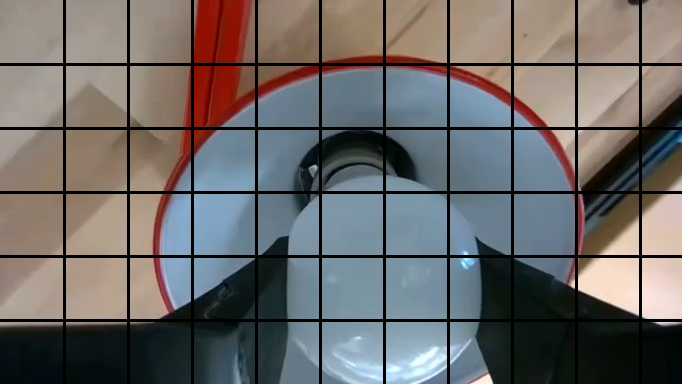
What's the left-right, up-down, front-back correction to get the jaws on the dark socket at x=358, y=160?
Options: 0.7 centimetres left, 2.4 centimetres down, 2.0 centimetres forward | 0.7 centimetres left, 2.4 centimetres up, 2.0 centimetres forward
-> 0.7 centimetres left, 2.4 centimetres up, 2.0 centimetres forward
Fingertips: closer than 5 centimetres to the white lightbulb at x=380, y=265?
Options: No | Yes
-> Yes
